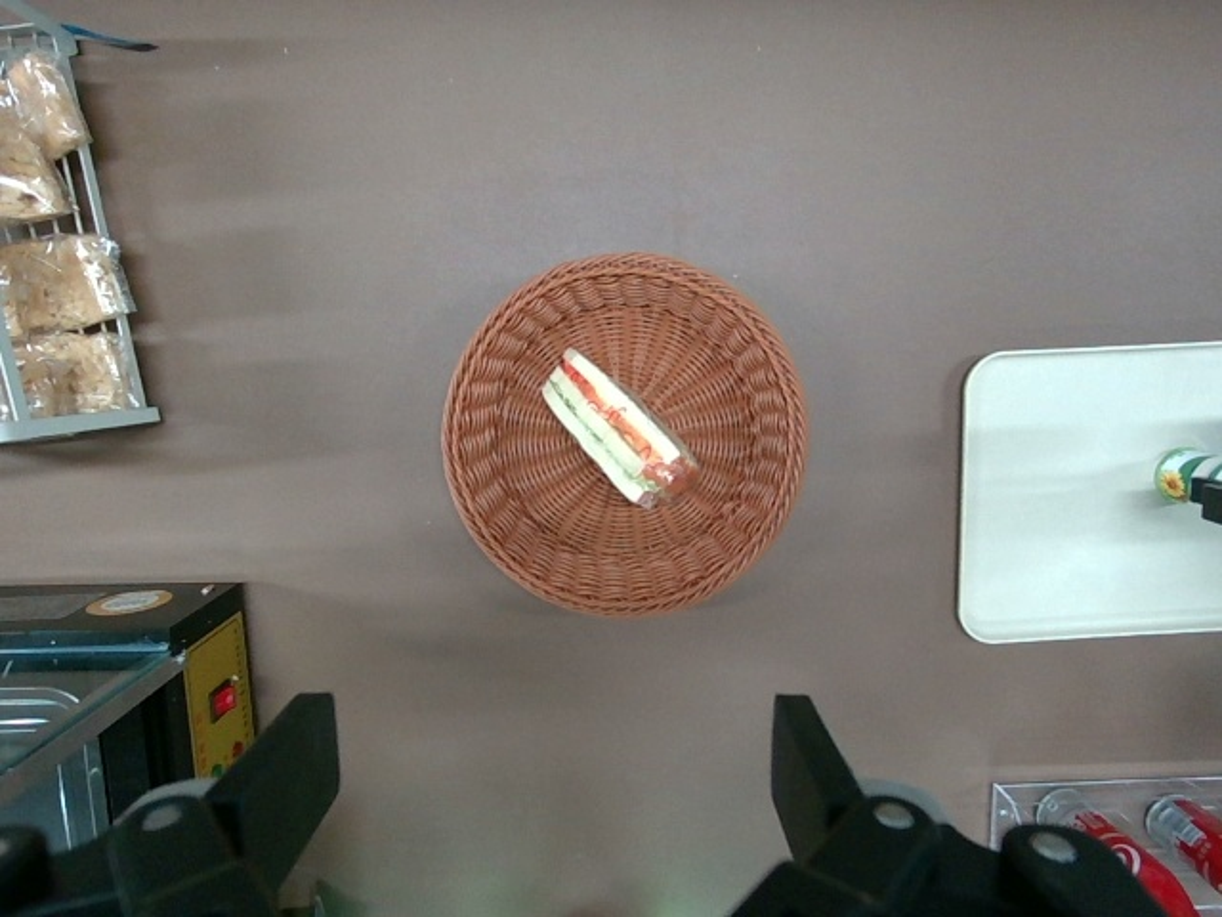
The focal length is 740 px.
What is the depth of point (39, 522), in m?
0.623
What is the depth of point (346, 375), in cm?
61.2
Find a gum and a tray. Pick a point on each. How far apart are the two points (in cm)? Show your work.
Gum: pixel (1180, 474), depth ~ 60.6 cm
Tray: pixel (1070, 497), depth ~ 63.6 cm
Difference in the image plane ~ 7.5 cm
Depth difference = 63.6 - 60.6 = 3.0 cm
Total distance = sqrt(difference in the image plane**2 + depth difference**2) = sqrt(7.5**2 + 3.0**2) = 8.1 cm
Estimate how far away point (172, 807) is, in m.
0.100
